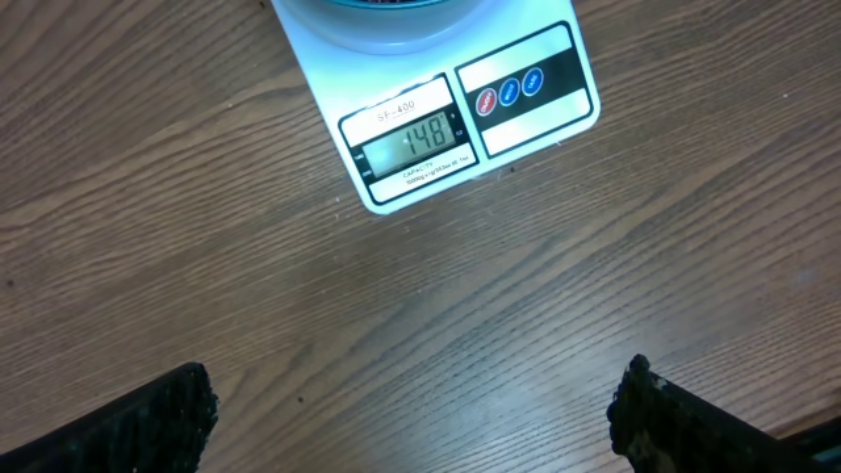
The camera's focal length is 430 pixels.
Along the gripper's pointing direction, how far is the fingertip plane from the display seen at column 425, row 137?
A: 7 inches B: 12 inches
A
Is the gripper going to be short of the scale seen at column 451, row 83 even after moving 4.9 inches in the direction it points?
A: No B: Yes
B
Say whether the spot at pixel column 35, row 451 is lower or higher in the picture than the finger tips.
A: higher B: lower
B
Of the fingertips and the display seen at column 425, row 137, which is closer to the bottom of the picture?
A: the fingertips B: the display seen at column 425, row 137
A
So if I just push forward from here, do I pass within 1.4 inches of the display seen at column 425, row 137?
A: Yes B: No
A
